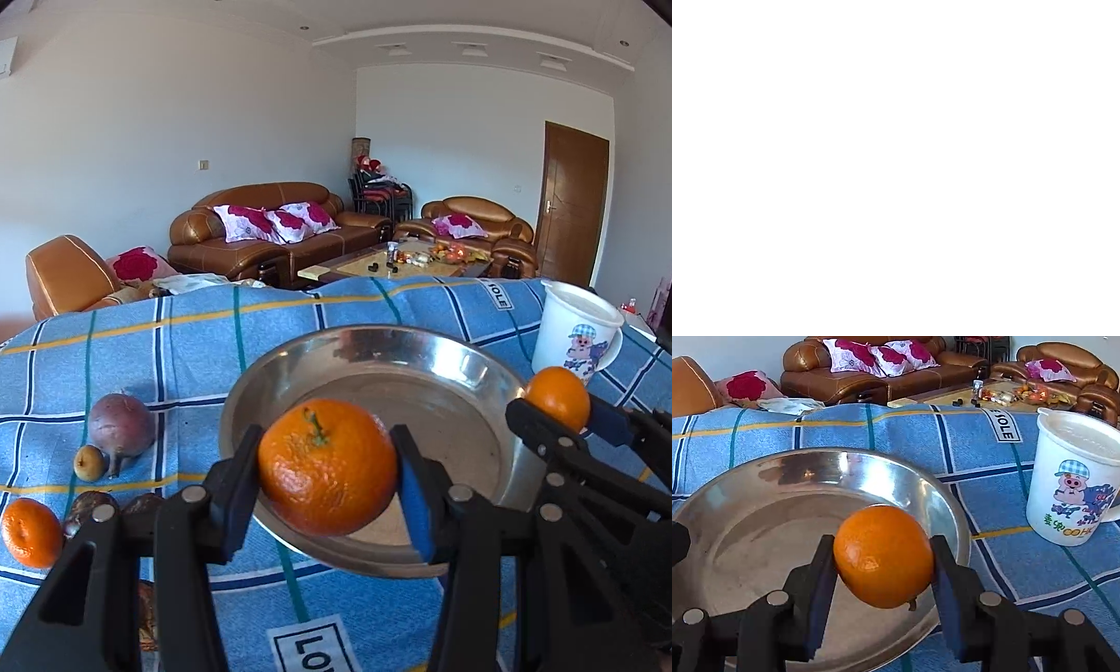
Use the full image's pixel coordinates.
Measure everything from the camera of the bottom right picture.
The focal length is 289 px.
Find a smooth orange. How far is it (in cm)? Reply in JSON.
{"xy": [884, 555], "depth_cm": 9.4}
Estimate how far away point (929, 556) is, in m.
0.10
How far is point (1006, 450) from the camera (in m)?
0.30
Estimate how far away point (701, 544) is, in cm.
20.5
